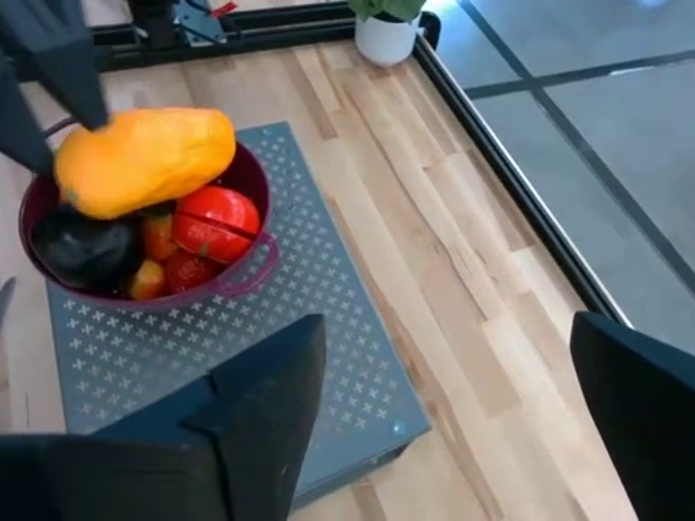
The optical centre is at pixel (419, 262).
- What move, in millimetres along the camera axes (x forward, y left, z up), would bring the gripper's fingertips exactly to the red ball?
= [193, 137, 41]
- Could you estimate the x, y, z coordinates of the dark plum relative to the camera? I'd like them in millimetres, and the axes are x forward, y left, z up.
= [277, 197, 6]
